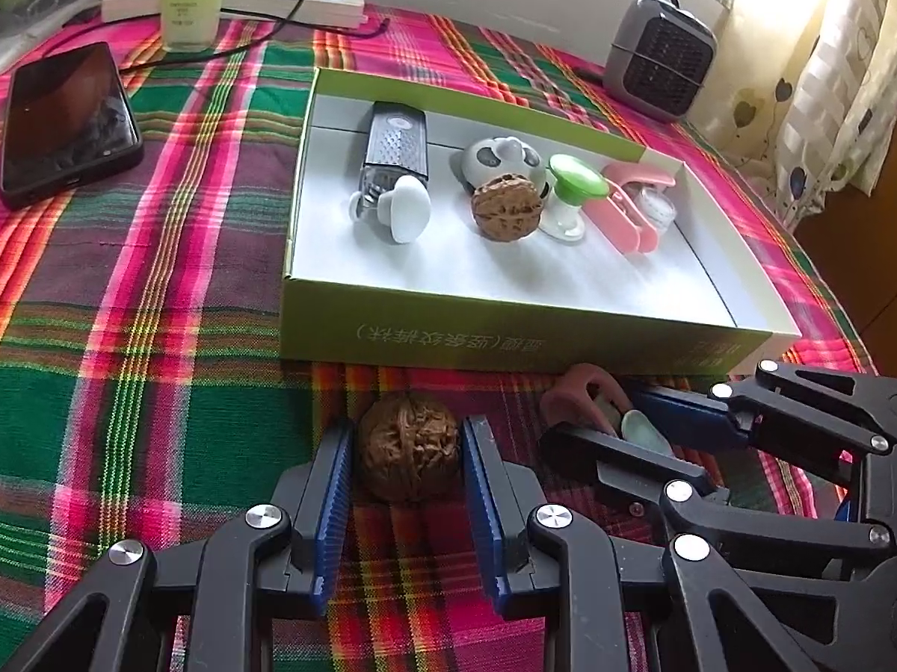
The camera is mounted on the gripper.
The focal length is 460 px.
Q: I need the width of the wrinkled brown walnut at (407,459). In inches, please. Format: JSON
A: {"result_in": 1.0}
